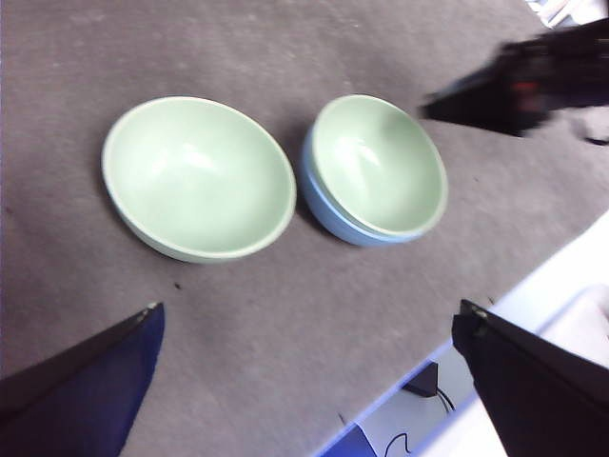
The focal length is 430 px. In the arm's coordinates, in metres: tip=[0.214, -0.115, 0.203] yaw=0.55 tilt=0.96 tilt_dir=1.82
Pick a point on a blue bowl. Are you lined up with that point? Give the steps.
Blue bowl: at (324, 209)
Spot straight below the gripper: (195, 412)
Gap right in the picture ≈ 0.084 m
Gap up in the picture ≈ 0.163 m
Picture right, in the arm's axes = (cos(yaw), sin(yaw)) = (cos(0.55), sin(0.55)) = (0.853, 0.523)
Picture up, in the arm's axes = (-sin(yaw), cos(yaw)) = (-0.523, 0.853)
Move = gap right * picture right + gap up * picture up = 0.084 * (0.853, 0.523) + 0.163 * (-0.523, 0.853) = (-0.014, 0.183) m
Goal = tip + move = (0.214, -0.115) + (-0.014, 0.183) = (0.200, 0.068) m
Distance to move = sqrt((-0.014)^2 + 0.183^2) = 0.184 m
Lined up (within 0.02 m)? 0.184 >= 0.02, so no
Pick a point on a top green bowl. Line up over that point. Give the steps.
Top green bowl: at (377, 162)
Spot straight below the gripper: (195, 412)
Gap right in the picture ≈ 0.155 m
Gap up in the picture ≈ 0.252 m
Picture right, in the arm's axes = (cos(yaw), sin(yaw)) = (cos(0.55), sin(0.55)) = (0.853, 0.523)
Picture up, in the arm's axes = (-sin(yaw), cos(yaw)) = (-0.523, 0.853)
Move = gap right * picture right + gap up * picture up = 0.155 * (0.853, 0.523) + 0.252 * (-0.523, 0.853) = (0.000, 0.296) m
Goal = tip + move = (0.214, -0.115) + (0.000, 0.296) = (0.214, 0.181) m
Distance to move = sqrt(0.000^2 + 0.296^2) = 0.296 m
Lined up already (within 0.02 m)? 0.296 >= 0.02, so no
